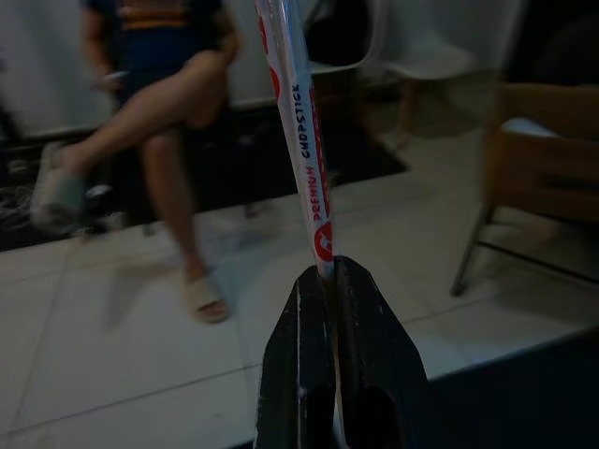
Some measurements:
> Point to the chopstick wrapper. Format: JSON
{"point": [298, 131]}
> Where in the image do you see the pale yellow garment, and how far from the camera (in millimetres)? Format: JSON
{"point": null, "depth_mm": null}
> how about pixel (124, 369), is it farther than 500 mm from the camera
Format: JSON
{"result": true}
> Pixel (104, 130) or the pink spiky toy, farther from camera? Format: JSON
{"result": null}
